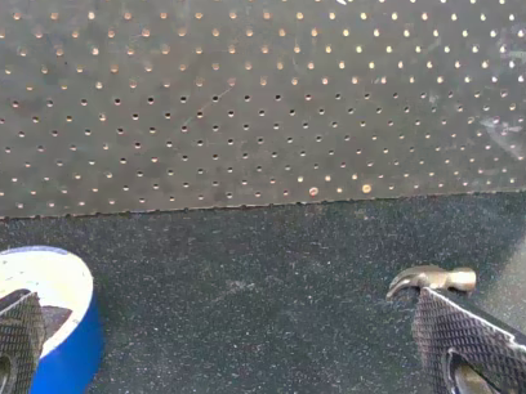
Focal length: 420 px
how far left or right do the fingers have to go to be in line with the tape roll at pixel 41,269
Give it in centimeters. left by 12.2
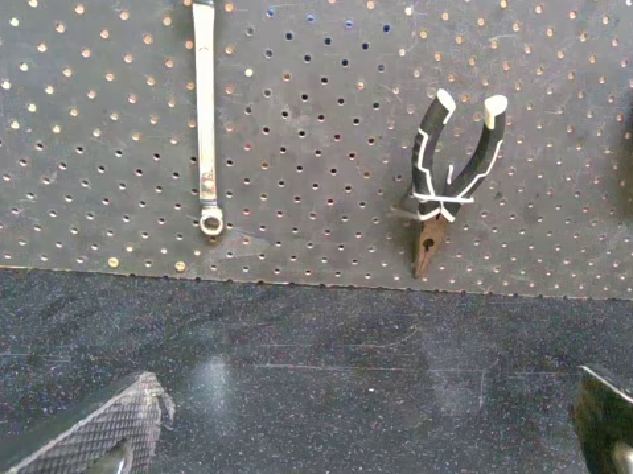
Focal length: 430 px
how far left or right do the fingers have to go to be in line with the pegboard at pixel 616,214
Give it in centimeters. right by 20.9
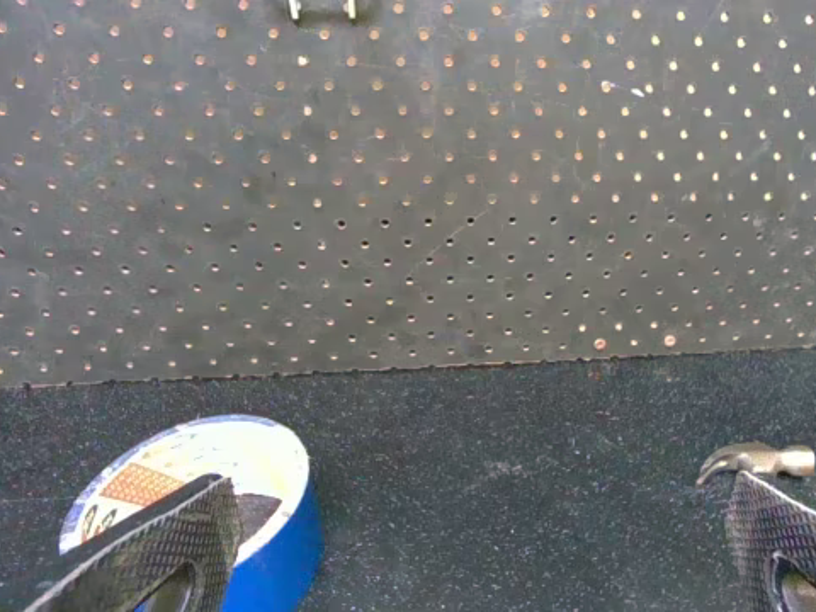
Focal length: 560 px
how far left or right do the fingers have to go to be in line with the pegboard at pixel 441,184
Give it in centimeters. left by 3.1
